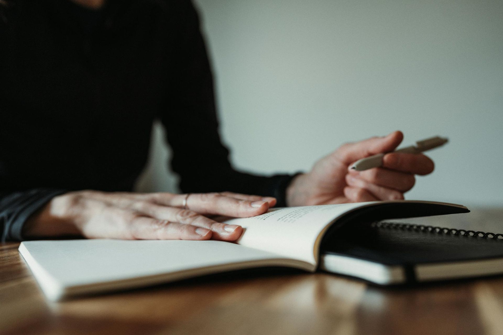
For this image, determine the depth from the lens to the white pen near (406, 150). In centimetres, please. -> around 44.8 centimeters
